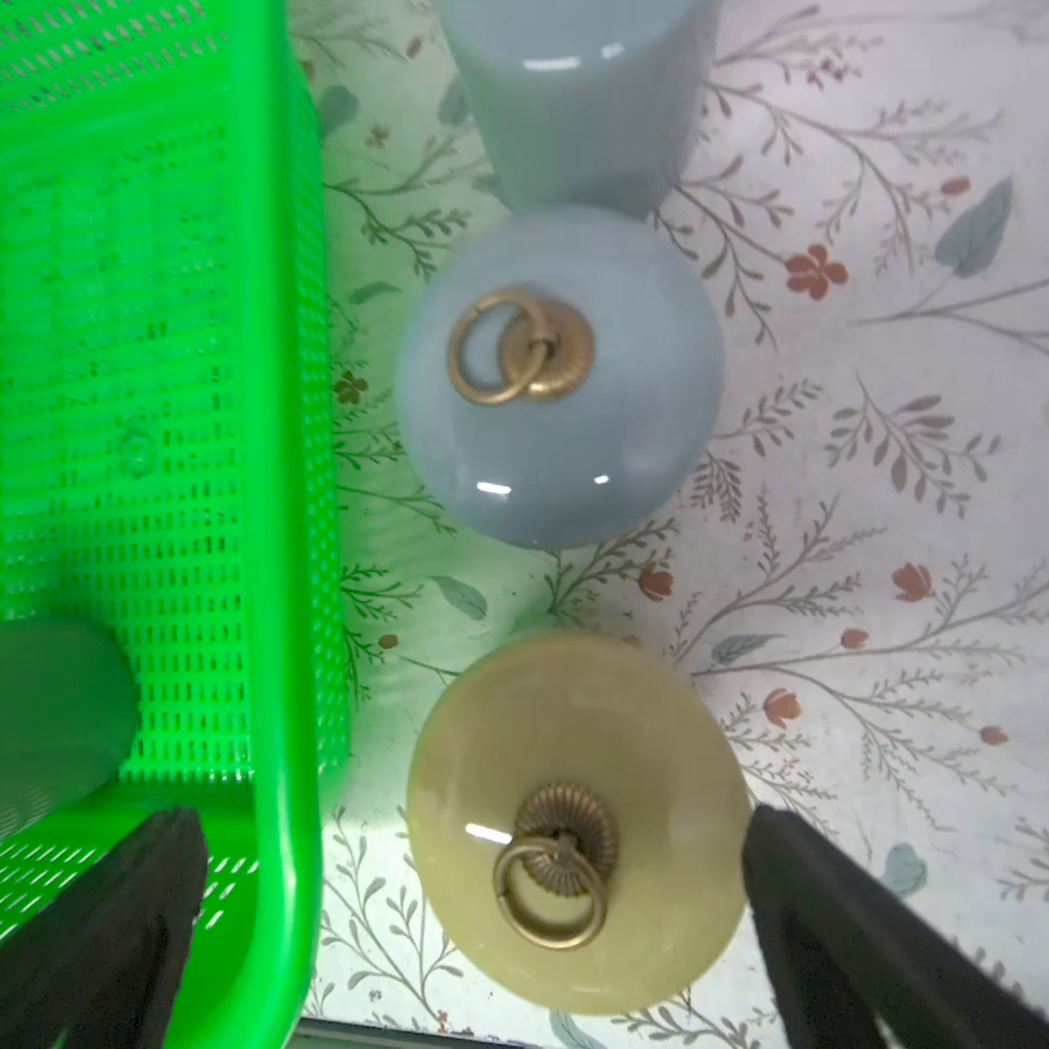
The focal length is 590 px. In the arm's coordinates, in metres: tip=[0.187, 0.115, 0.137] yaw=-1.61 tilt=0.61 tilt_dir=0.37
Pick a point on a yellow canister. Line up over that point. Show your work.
Yellow canister: at (577, 818)
Spot straight below the gripper: (520, 774)
Offset right in the picture ≈ 0.013 m
Offset up in the picture ≈ -0.005 m
Picture right, in the arm's axes = (cos(yaw), sin(yaw)) = (cos(-1.61), sin(-1.61)) = (-0.039, -0.999)
Picture up, in the arm's axes = (-sin(yaw), cos(yaw)) = (0.999, -0.039)
Move = offset right × picture right + offset up × picture up = 0.013 × (-0.039, -0.999) + (-0.005) × (0.999, -0.039) = (-0.006, -0.013) m
Goal = tip + move = (0.187, 0.115) + (-0.006, -0.013) = (0.181, 0.102) m
Length of the move = √((-0.006)² + (-0.013)²) = 0.014 m
Already lined up (within 0.02 m)? 0.014 < 0.02, so yes
